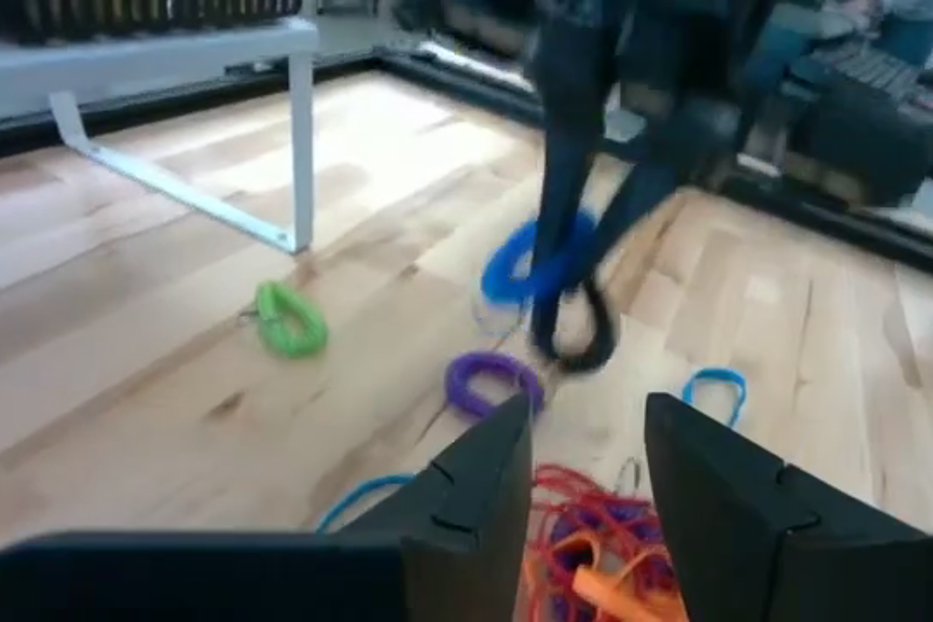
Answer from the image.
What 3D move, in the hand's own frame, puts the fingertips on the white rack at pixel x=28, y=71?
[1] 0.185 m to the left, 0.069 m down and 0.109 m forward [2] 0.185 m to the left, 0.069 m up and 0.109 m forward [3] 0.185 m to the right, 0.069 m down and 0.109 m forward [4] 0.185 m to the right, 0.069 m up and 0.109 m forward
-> 2
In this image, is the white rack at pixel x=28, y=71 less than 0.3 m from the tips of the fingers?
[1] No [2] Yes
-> 2
